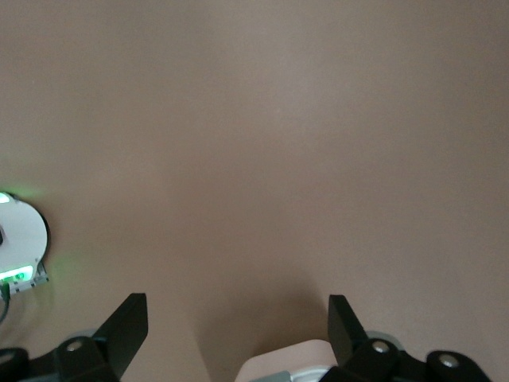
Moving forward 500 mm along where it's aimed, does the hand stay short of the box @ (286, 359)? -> no
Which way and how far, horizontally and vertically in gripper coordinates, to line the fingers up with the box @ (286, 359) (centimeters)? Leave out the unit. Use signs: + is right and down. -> [5.7, 23.0]
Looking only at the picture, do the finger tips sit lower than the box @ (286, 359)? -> no
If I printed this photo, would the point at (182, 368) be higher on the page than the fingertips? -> no
